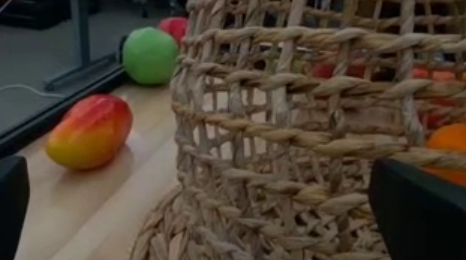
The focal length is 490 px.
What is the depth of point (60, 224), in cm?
38.0
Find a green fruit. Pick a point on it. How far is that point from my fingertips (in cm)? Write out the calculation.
Where the fingertips would meet: at (210, 183), depth: about 11.0 cm
Green fruit: at (150, 50), depth: about 63.3 cm
Ahead = object depth - fingertip depth = 63.3 - 11.0 = 52.3 cm
Right of the fingertips: about -3.0 cm
Down from the fingertips: about -8.3 cm
Distance = sqrt(ahead^2 + right^2 + down^2) = sqrt(52.3^2 + (-3.0)^2 + (-8.3)^2) = 53.0 cm
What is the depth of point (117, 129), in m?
0.47
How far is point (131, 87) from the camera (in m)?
0.65
